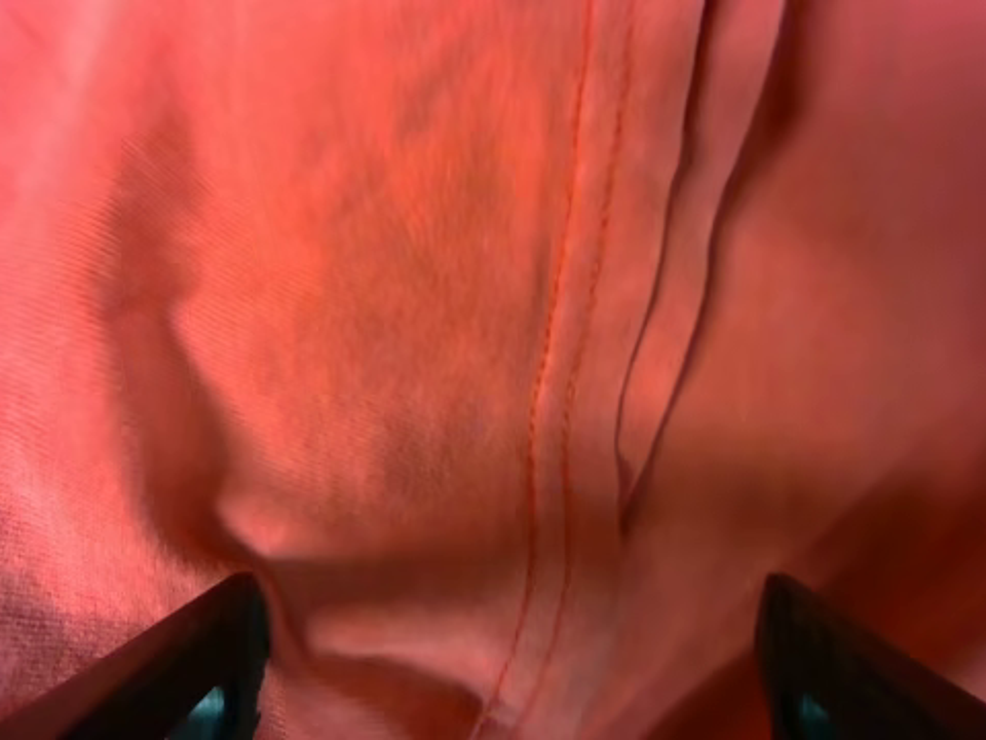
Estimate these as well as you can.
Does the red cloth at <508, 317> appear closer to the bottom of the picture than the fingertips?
No.
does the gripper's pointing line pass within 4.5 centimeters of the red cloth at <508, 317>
Yes.
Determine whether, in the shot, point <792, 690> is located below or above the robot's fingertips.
Below.
